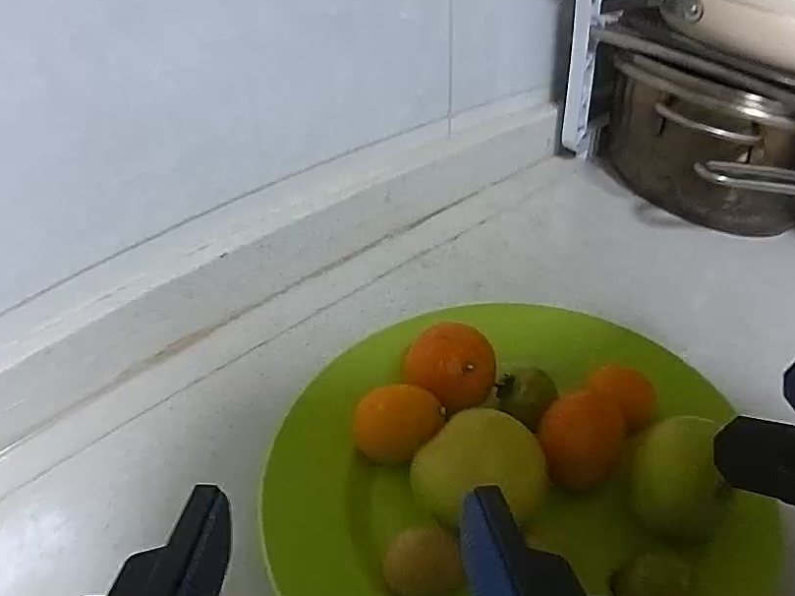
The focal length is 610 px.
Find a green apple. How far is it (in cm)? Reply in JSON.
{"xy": [481, 448], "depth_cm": 21.0}
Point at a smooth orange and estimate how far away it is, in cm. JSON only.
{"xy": [448, 359], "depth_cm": 25.6}
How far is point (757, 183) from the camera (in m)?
0.320
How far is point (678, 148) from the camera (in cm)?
38.0
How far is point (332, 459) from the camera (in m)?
0.251
